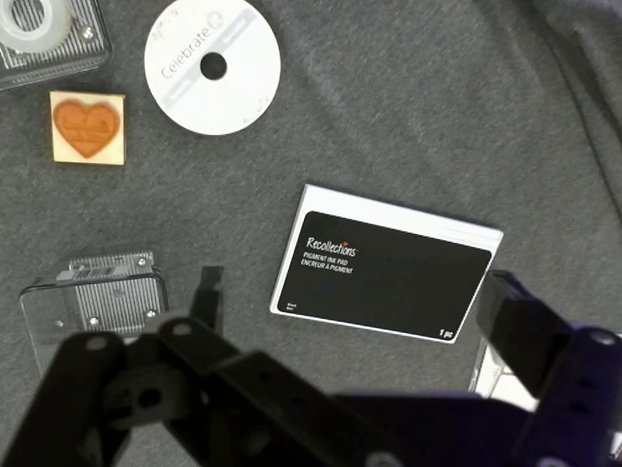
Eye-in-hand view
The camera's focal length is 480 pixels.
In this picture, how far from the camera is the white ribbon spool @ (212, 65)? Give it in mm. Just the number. 346
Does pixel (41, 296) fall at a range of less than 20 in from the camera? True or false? True
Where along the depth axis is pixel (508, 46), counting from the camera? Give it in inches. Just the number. 16.2
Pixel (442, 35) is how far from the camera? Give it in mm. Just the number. 396
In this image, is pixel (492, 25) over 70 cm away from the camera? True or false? False
